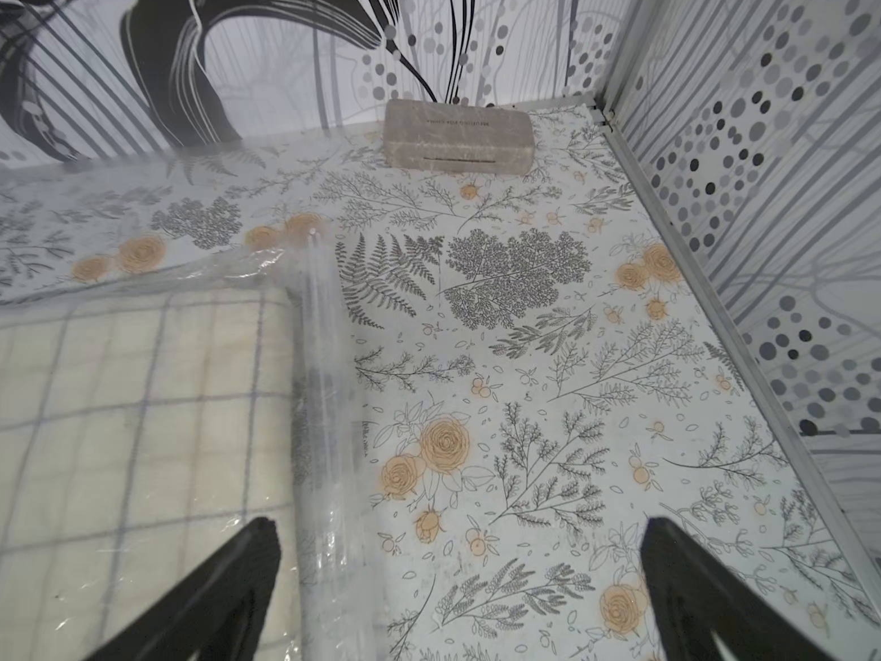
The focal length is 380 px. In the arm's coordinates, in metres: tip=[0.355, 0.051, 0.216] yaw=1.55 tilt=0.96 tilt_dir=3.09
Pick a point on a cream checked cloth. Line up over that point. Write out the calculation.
Cream checked cloth: at (100, 394)
Where the gripper would land: (449, 543)
Offset right in the picture: about -0.230 m
Offset up in the picture: about 0.077 m
Picture right, in the arm's axes = (cos(yaw), sin(yaw)) = (cos(1.55), sin(1.55)) = (0.021, 1.000)
Picture up, in the arm's axes = (-sin(yaw), cos(yaw)) = (-1.000, 0.021)
Move = offset right * picture right + offset up * picture up = -0.230 * (0.021, 1.000) + 0.077 * (-1.000, 0.021) = (-0.082, -0.228) m
Goal = tip + move = (0.355, 0.051) + (-0.082, -0.228) = (0.273, -0.177) m
Distance to move = sqrt((-0.082)^2 + (-0.228)^2) = 0.242 m
Lined up to begin with (within 0.02 m)? 0.242 >= 0.02, so no
